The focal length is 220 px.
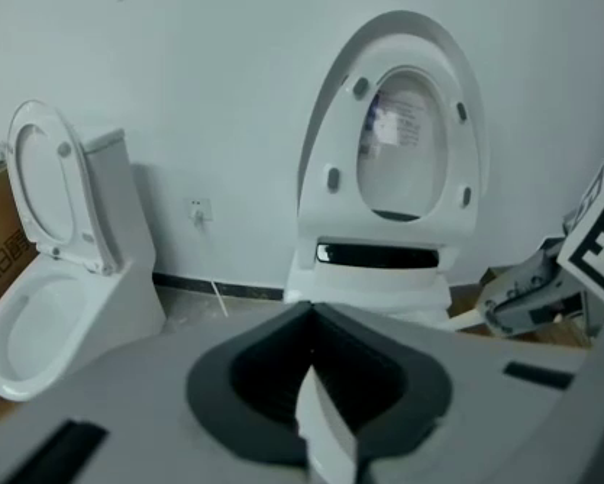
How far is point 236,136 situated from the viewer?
0.506 m

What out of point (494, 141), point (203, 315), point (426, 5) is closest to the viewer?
point (426, 5)

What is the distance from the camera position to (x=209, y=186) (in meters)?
0.601

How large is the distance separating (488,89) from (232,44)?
69.0cm

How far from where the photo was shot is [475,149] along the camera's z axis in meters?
0.358

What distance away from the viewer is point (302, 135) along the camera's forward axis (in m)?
0.502

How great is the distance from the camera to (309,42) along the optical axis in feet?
1.158

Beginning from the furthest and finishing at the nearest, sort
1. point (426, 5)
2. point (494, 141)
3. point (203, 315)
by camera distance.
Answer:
1. point (203, 315)
2. point (494, 141)
3. point (426, 5)

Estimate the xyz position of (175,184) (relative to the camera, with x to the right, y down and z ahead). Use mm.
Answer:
(-384, -159, 598)

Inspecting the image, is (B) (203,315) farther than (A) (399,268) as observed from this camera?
Yes

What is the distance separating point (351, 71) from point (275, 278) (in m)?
0.739

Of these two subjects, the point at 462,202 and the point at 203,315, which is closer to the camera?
the point at 462,202

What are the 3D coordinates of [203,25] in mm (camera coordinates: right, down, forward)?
(-235, -470, 318)

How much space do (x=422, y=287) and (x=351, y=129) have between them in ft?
1.325

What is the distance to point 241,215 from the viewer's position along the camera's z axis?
667 mm

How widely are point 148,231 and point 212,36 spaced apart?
0.560 metres

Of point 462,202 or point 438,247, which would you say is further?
point 438,247

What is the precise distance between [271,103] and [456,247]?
0.560 meters

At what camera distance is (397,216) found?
0.486 m

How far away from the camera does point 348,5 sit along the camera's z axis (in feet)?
0.956

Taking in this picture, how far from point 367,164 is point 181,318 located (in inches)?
34.92

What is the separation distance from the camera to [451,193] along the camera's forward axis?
0.389m

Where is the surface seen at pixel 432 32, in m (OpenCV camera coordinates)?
(0.279, -0.429, 0.282)
